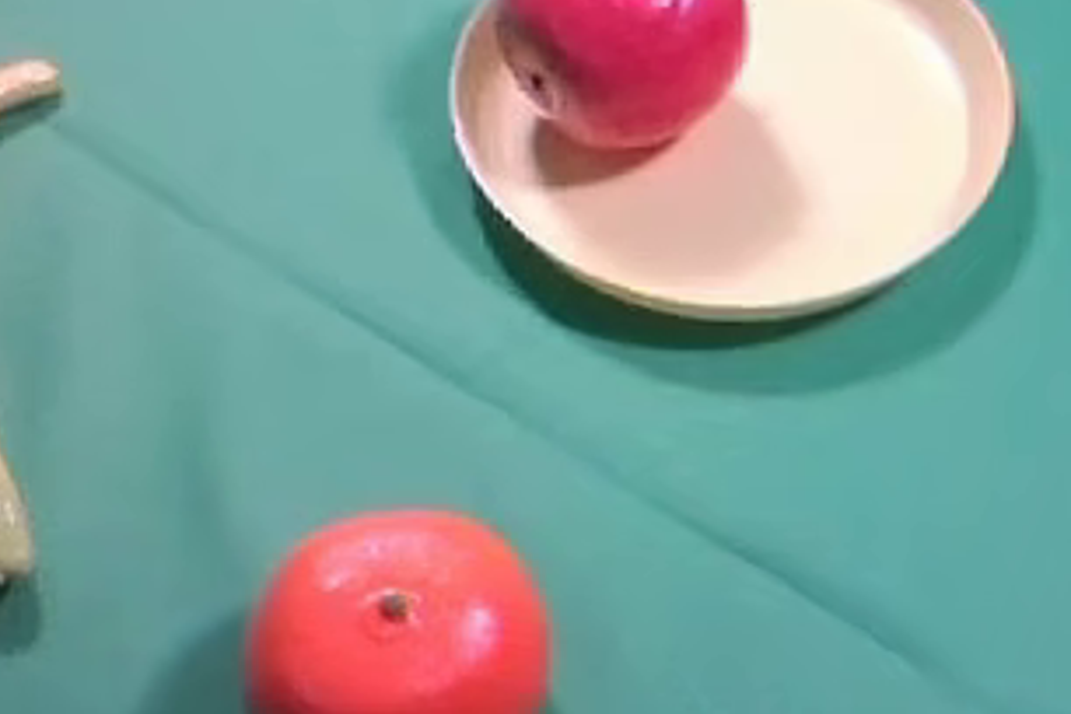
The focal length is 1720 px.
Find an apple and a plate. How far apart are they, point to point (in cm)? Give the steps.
Apple: pixel (621, 19), depth: about 49.8 cm
Plate: pixel (855, 148), depth: about 57.5 cm
Offset across the image: about 7.8 cm
Depth offset = 57.5 - 49.8 = 7.7 cm
Straight-line distance = sqrt(offset across the image^2 + depth offset^2) = sqrt(7.8^2 + 7.7^2) = 11.0 cm
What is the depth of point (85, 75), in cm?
58.1
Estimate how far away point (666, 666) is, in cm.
47.1
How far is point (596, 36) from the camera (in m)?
0.501
